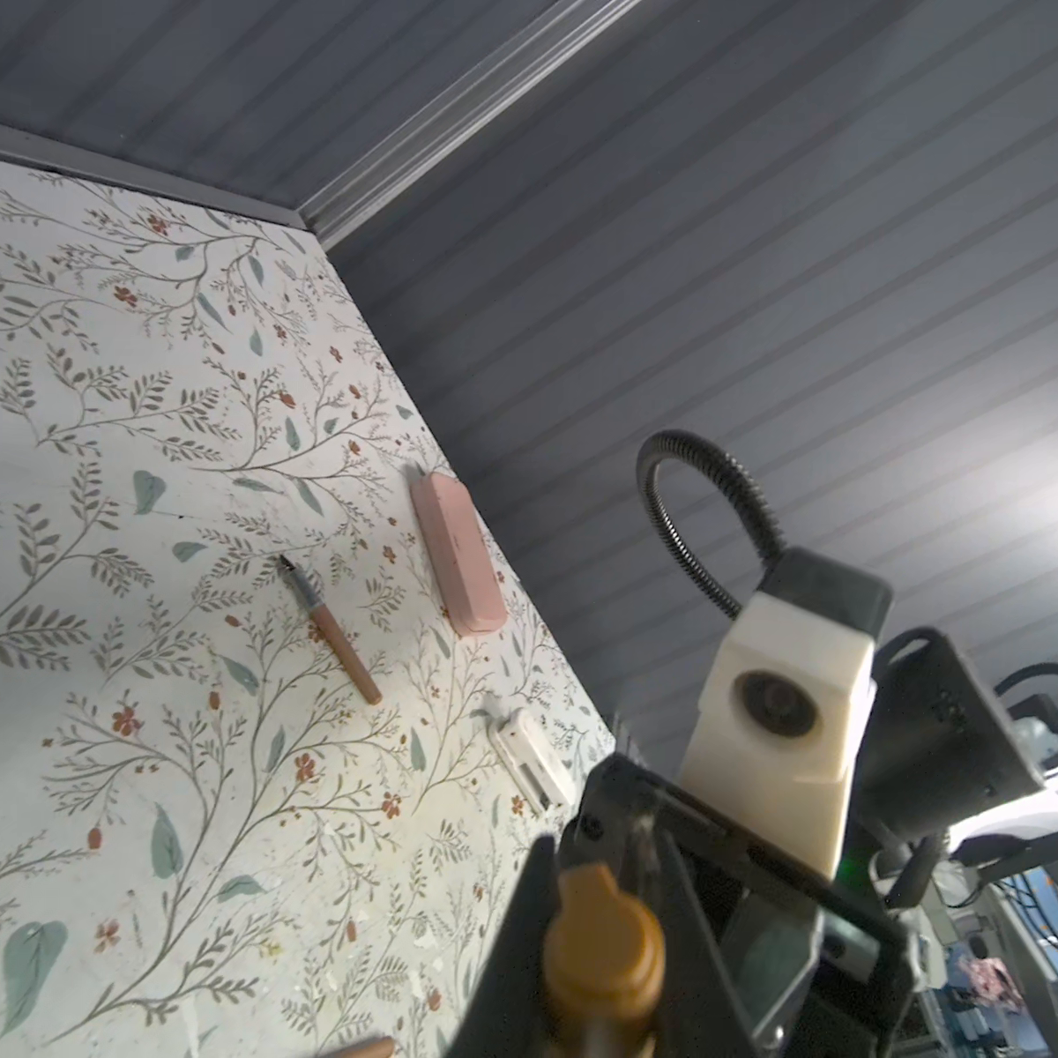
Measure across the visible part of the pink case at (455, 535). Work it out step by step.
Real size ≈ 16.6 cm
Edge pixels: (435, 471), (486, 633)
Size in the image = √((486 − 435)² + (633 − 471)²) = 170 px
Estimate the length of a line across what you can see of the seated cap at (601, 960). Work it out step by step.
Real size ≈ 1.3 cm
Edge pixels: (541, 960), (665, 960)
Size in the image = 665 − 541 = 124 px
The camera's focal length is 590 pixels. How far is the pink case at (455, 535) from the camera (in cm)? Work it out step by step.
Distance = focal length × real size ÷ size in the image = 590 × 16.6 ÷ 170 = 57.6 cm
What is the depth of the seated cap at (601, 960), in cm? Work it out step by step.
Distance = focal length × real size ÷ size in the image = 590 × 1.3 ÷ 124 = 6.2 cm
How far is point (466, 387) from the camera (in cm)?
75.7
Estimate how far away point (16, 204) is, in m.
0.356
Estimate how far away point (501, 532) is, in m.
0.810
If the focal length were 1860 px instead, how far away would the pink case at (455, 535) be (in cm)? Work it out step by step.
Distance = focal length × real size ÷ size in the image = 1860 × 16.6 ÷ 170 = 181.6 cm
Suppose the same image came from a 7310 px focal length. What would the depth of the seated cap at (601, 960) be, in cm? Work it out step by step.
Distance = focal length × real size ÷ size in the image = 7310 × 1.3 ÷ 124 = 76.6 cm
